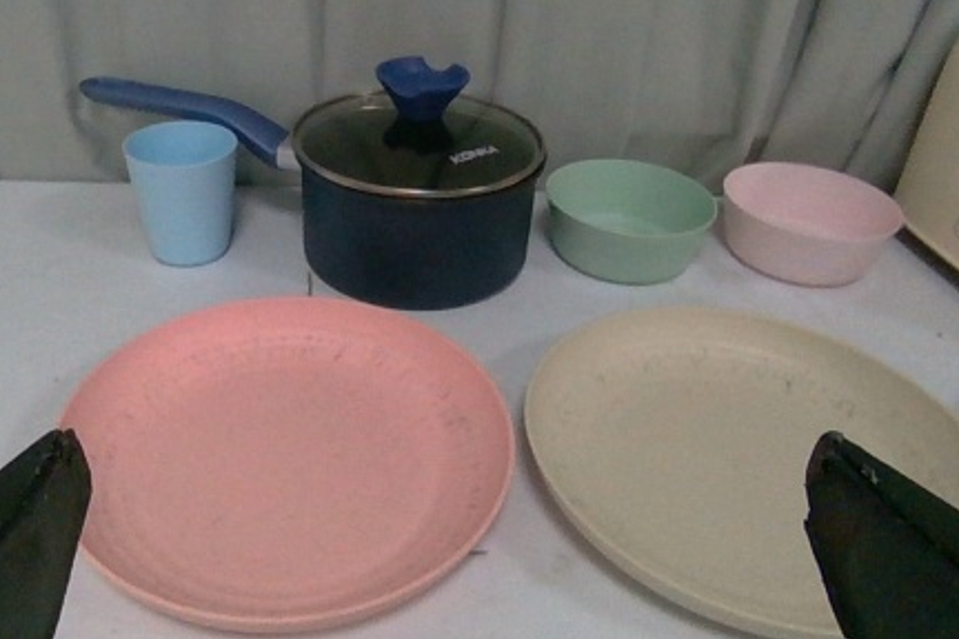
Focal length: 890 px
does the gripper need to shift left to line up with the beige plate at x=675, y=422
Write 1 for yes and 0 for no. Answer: 0
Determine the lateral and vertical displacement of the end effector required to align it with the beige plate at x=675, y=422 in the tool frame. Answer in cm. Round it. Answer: Right by 17cm, down by 25cm.
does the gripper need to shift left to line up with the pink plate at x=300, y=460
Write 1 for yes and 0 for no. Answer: 1
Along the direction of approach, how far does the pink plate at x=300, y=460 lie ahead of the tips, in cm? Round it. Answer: 26cm.
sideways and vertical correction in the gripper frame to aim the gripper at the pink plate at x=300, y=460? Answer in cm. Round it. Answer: Left by 3cm, down by 25cm.
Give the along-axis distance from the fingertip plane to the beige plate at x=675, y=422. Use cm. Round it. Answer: 29cm.
